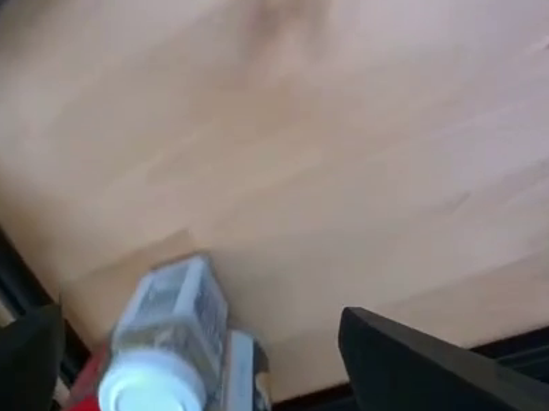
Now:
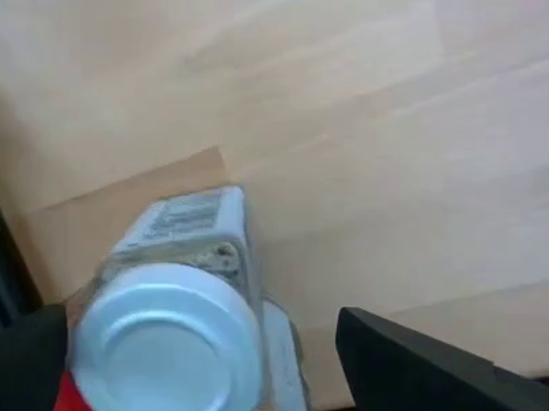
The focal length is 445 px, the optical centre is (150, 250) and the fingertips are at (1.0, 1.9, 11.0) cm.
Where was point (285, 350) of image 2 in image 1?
[243, 369]
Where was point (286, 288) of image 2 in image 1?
[255, 315]
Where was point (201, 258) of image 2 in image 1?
[165, 334]
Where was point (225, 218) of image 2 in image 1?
[182, 299]
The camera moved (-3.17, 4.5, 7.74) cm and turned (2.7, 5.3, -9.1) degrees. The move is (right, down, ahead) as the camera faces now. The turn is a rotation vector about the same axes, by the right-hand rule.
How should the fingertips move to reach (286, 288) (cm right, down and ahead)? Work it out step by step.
Same point in image 1: (255, 315)
Lens distortion: small
With the camera's turn undone = (255, 315) rotated by (-2.7, -5.3, 9.1) degrees = (200, 348)
Parallax in x = 200 - 286 = -86 px
Pixels from centre = 200 - 150 = 50 px
Depth = (focal length * move right - pixels from centre * move ahead) / parallax = (445 * (-3.17) - 50 * 7.74) / (-86) = (-1410.65 - 387) / (-86) = -1797.65 / (-86) = 20.9 cm
Right of the camera = (x - centre x) * depth / focal length = (286 - 150) * 20.9 / 445 = 6.4 cm
Down from the camera = (y - centre y) * depth / focal length = (288 - 250) * 20.9 / 445 = 1.8 cm
Offset = (right, down, depth) - fingertips = (6.4, 1.8, 20.9) - (1.0, 1.9, 11.0) = (5.4, -0.1, 9.9) cm
Would the fingertips close on that exact spot? no
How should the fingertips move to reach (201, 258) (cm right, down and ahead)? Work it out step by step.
Same point in image 1: (165, 334)
Lens distortion: small
With the camera's turn undone = (165, 334) rotated by (-2.7, -5.3, 9.1) degrees = (109, 354)
Parallax in y = 354 - 258 = 96 px
Pixels from centre = 354 - 250 = 104 px
Depth = (focal length * move down - pixels from centre * move ahead) / parallax = (445 * 4.5 - 104 * 7.74) / 96 = (2002.5 - 804.96) / 96 = 1197.54 / 96 = 12.5 cm
Right of the camera = (x - centre x) * depth / focal length = (201 - 150) * 12.5 / 445 = 1.4 cm
Down from the camera = (y - centre y) * depth / focal length = (258 - 250) * 12.5 / 445 = 0.2 cm
Offset = (right, down, depth) - fingertips = (1.4, 0.2, 12.5) - (1.0, 1.9, 11.0) = (0.4, -1.7, 1.5) cm
Would the fingertips close on that exact spot? no
